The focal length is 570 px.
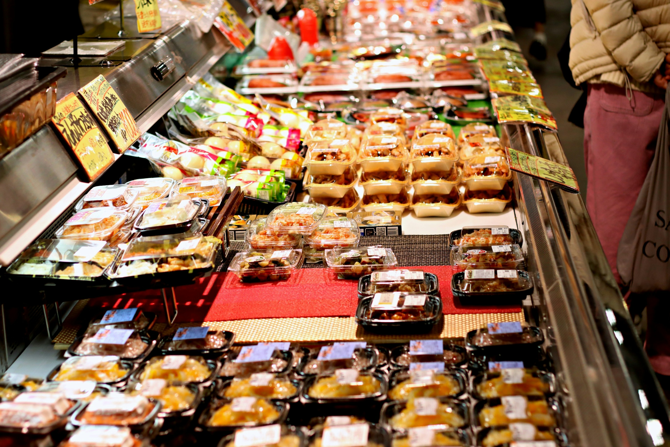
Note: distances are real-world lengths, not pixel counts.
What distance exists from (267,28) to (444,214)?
3.02m

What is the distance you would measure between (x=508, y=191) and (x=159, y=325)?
1.70 meters

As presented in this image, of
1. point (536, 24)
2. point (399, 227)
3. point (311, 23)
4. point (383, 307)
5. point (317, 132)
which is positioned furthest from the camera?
point (536, 24)

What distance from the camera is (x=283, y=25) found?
5.59 m

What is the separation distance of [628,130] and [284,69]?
2486 mm

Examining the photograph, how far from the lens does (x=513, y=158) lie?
227 cm

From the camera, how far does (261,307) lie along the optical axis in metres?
2.01

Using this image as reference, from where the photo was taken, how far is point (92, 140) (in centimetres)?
192

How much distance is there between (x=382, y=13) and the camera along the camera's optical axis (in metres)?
6.50

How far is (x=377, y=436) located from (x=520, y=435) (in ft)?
1.10

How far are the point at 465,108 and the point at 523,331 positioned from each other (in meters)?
2.50

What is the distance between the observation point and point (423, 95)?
13.9 feet

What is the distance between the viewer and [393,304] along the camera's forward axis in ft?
6.09

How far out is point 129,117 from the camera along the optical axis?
7.43 feet

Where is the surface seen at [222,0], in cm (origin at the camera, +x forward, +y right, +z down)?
(371, -74, -146)

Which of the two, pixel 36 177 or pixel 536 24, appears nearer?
pixel 36 177

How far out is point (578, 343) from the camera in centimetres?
135

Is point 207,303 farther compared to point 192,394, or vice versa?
point 207,303

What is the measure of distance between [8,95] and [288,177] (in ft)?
5.41

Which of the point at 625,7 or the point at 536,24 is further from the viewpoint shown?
the point at 536,24

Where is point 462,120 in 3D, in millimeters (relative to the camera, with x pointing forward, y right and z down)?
(3729, 835, -678)

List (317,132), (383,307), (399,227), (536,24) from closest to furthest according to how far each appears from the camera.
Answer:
1. (383,307)
2. (399,227)
3. (317,132)
4. (536,24)

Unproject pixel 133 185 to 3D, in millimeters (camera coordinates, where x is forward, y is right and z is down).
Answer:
(2398, -852, -161)
